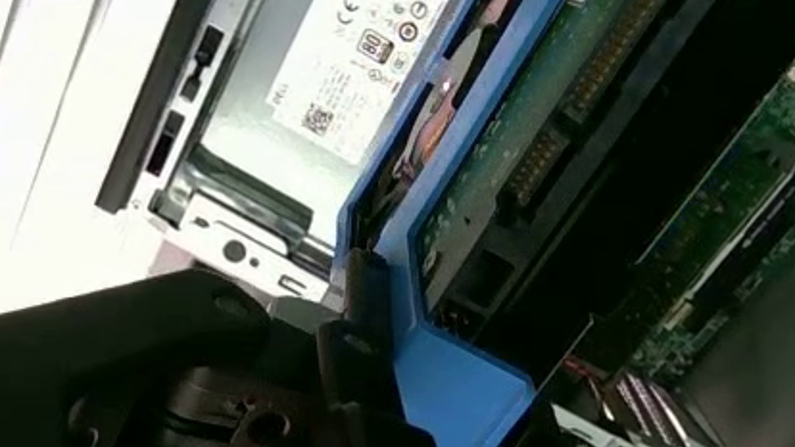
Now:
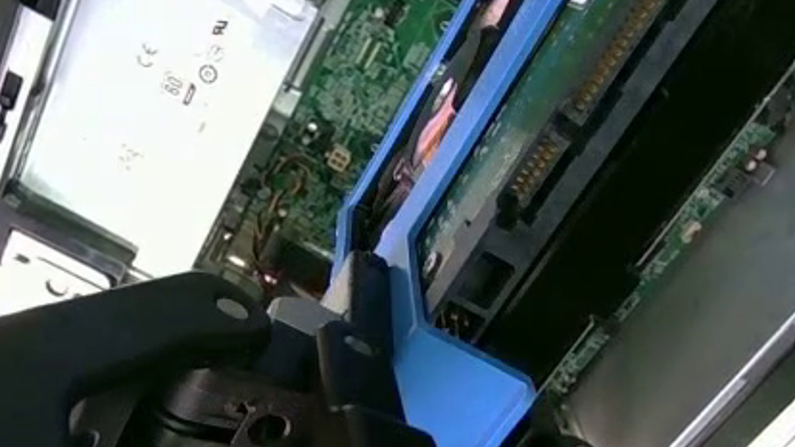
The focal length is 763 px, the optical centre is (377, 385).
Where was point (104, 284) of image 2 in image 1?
[283, 250]
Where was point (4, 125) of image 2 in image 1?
[198, 83]
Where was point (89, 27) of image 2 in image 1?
out of view
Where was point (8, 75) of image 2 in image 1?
[209, 30]
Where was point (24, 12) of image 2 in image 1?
out of view
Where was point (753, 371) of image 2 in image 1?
out of view
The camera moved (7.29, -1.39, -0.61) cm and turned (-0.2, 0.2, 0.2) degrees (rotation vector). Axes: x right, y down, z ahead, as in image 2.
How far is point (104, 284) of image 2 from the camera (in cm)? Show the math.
In image 1: (283, 250)
Lens distortion: small
Corrected for the turn = (283, 250) rotated by (0.2, -0.2, -0.2) degrees = (280, 248)
Disparity in x = 280 − 104 = 176 px
Pixels from centre = 280 − 377 = -97 px
Depth = (focal length × move right − pixels from centre × move ahead) ÷ disparity = (763 × 7.29 − (-97) × (-0.61)) ÷ 176 = (5562.27 − 59.17) ÷ 176 = 5503.1 ÷ 176 = 31.3 cm
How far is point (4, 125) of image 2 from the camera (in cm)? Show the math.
In image 1: (198, 83)
Lens distortion: small
Corrected for the turn = (198, 83) rotated by (0.2, -0.2, -0.2) degrees = (194, 80)
Disparity in x = 194 − 4 = 190 px
Pixels from centre = 194 − 377 = -183 px
Depth = (focal length × move right − pixels from centre × move ahead) ÷ disparity = (763 × 7.29 − (-183) × (-0.61)) ÷ 190 = (5562.27 − 111.63) ÷ 190 = 5450.64 ÷ 190 = 28.7 cm
